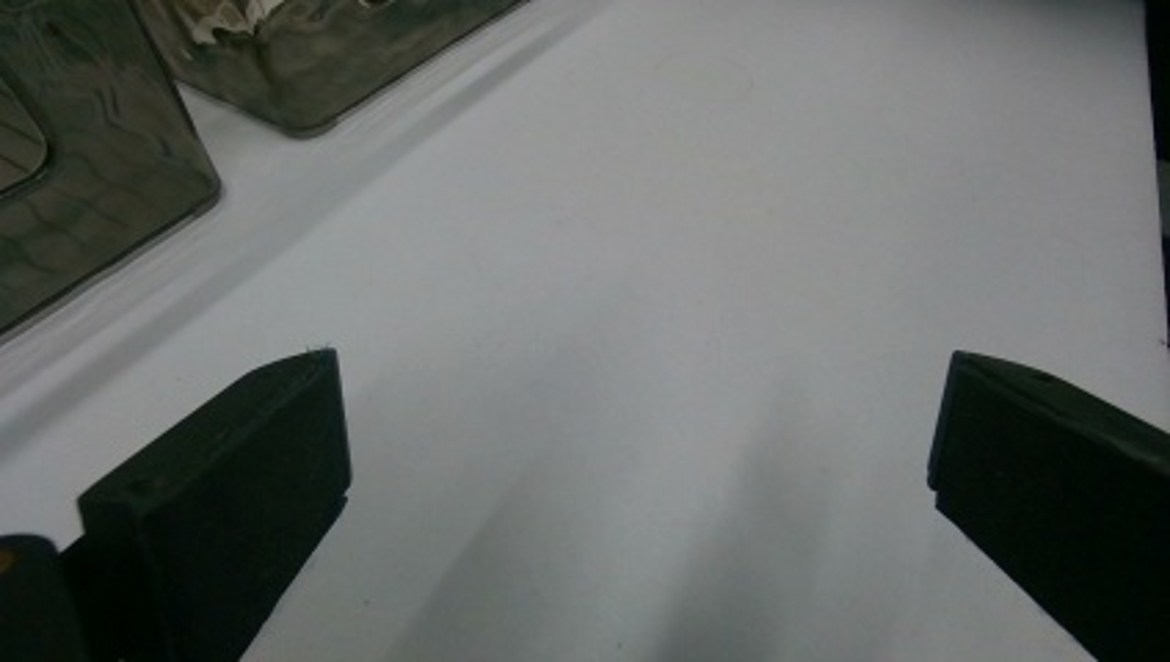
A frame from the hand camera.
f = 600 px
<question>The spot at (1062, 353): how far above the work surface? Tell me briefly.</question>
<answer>It's 0.0 in up.</answer>
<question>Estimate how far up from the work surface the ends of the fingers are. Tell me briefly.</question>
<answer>The drop is 1.4 in.</answer>
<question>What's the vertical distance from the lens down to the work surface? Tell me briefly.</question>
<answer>The camera is at 5.1 in.</answer>
